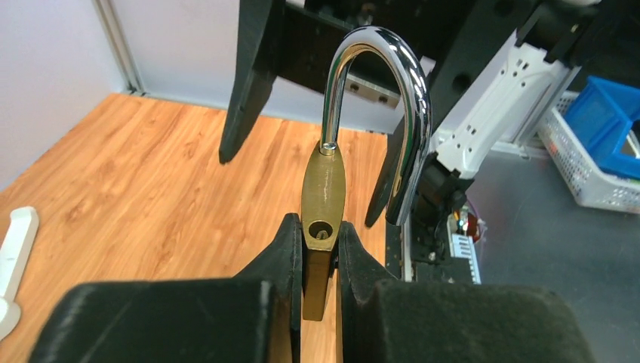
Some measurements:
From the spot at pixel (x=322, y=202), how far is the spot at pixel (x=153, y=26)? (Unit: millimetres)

The distance is about 843 mm.

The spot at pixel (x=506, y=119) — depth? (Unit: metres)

Somewhere near 0.453 m.

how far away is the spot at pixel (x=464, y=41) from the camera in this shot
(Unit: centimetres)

14.3 cm from the camera.

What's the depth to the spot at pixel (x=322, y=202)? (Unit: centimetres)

Its depth is about 12.0 cm.

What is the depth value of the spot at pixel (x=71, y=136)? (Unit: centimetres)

Roughly 69.8 cm.

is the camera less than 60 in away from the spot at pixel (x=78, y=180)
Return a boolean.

true

